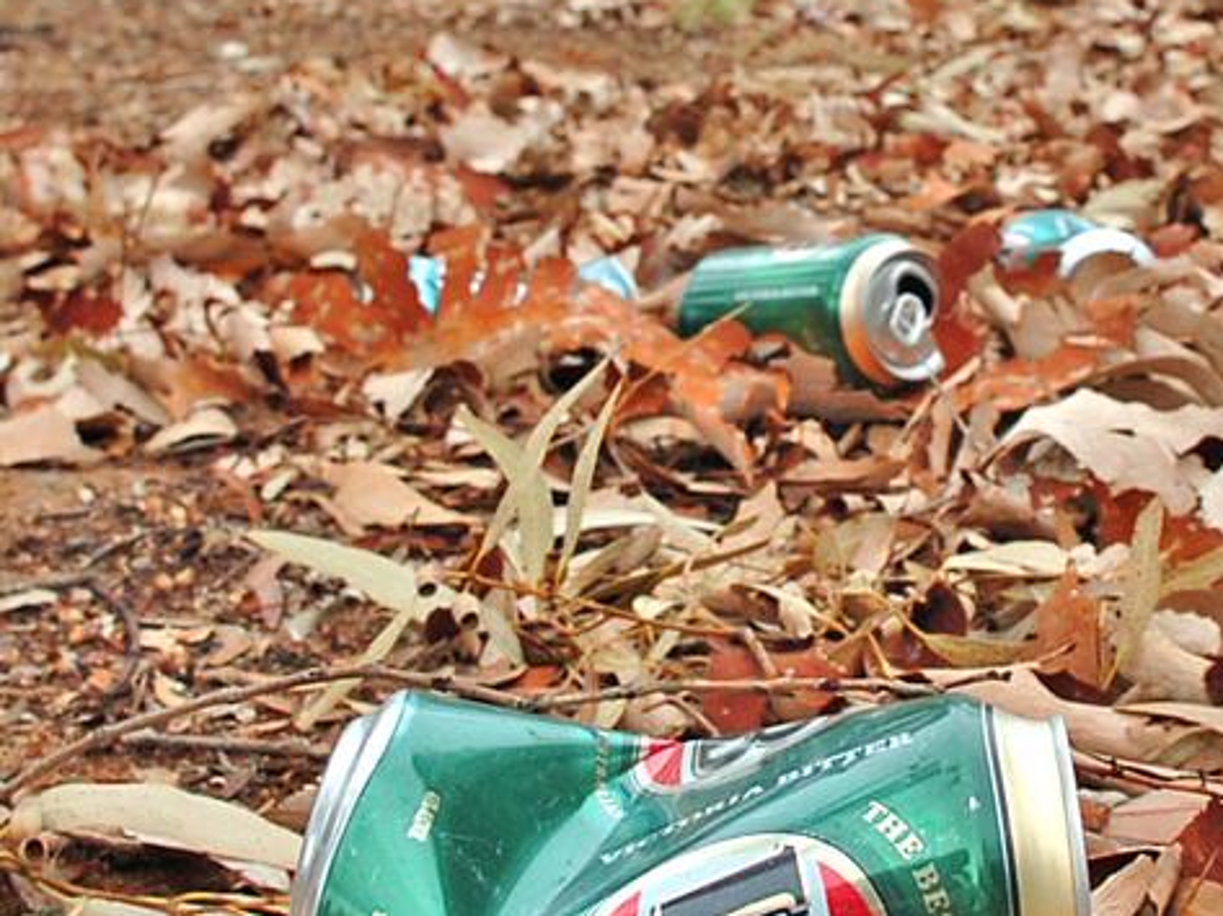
Input: What's the distance from my viewpoint to the can top rim @ (890, 311)? Tell me briefly.
Output: Roughly 4 ft.
Input: How far is the green beer can @ (828, 304) from where the picture was taken? Tell me briefly.
Output: About 4 ft from the camera.
